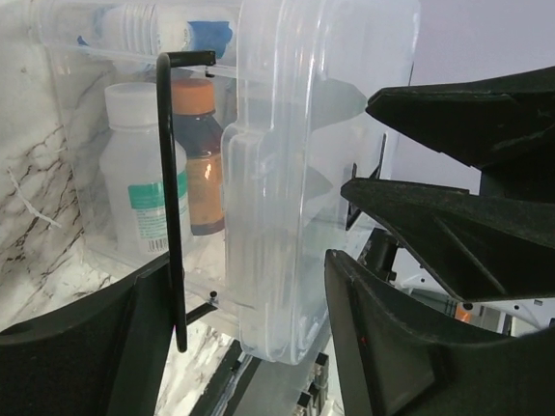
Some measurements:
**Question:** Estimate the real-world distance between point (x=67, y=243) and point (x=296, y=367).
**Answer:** 0.664 m.

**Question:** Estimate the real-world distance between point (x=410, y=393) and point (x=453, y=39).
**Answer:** 0.675 m.

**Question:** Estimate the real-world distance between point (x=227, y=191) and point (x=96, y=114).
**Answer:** 0.117 m.

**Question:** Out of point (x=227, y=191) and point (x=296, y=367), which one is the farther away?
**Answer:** Point (x=296, y=367).

